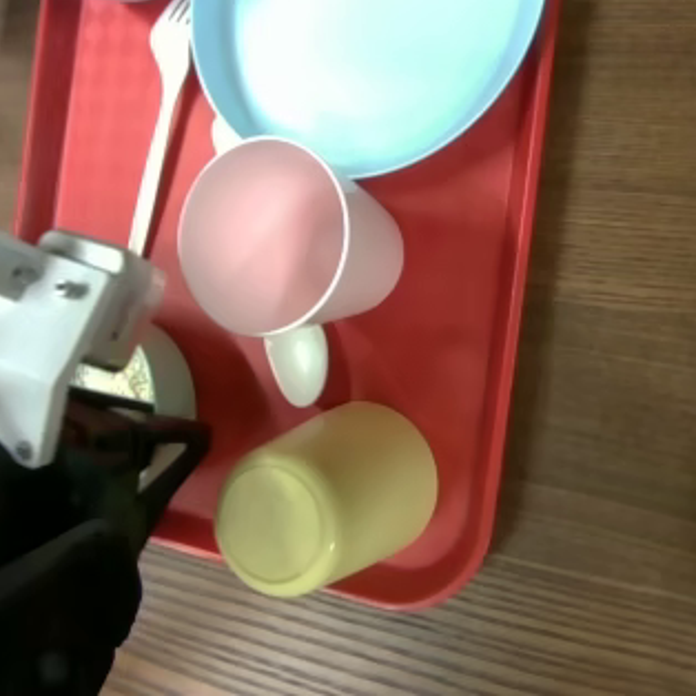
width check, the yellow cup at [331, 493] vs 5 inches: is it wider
Nope.
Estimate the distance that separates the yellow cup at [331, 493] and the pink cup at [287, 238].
4.8 inches or so.
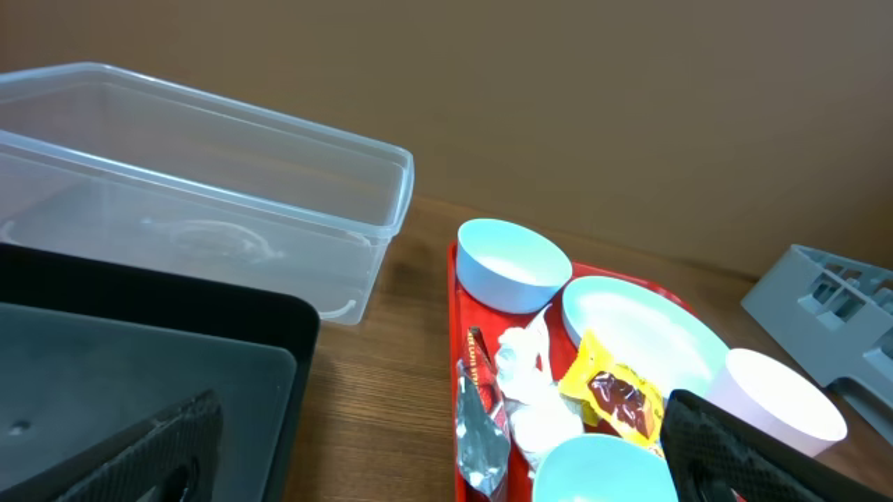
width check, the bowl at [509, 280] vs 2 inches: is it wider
Yep.
